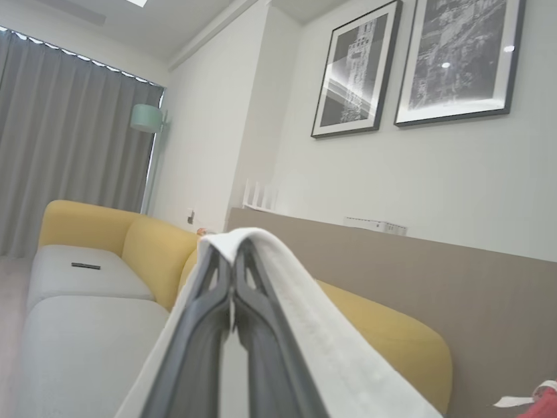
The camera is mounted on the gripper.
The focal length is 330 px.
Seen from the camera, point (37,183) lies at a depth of 292 centimetres.
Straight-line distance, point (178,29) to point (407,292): 311 centimetres.
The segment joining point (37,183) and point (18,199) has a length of 23 centimetres.
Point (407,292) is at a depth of 104 centimetres.
